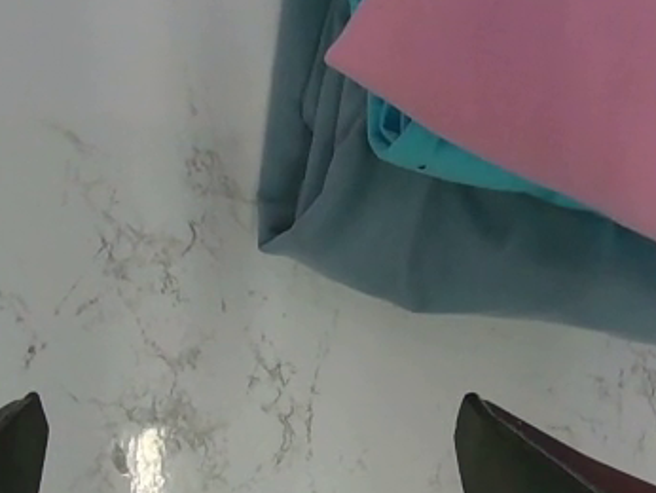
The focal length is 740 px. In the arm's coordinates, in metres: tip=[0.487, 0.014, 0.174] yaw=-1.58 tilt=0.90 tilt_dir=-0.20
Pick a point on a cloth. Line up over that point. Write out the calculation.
Cloth: pixel (636, 33)
Going straight down, the gripper lands at: (160, 372)
Gap right in the picture ≈ 0.136 m
Gap up in the picture ≈ 0.108 m
Picture right, in the arm's axes = (cos(yaw), sin(yaw)) = (cos(-1.58), sin(-1.58)) = (-0.009, -1.000)
Picture up, in the arm's axes = (-sin(yaw), cos(yaw)) = (1.000, -0.009)
Move = gap right × picture right + gap up × picture up = 0.136 × (-0.009, -1.000) + 0.108 × (1.000, -0.009) = (0.107, -0.137) m
New position = tip + move = (0.487, 0.014) + (0.107, -0.137) = (0.594, -0.123) m
Length of the move = √(0.107² + (-0.137)²) = 0.174 m
Lined up to begin with (within 0.02 m)? 0.174 ≥ 0.02, so no
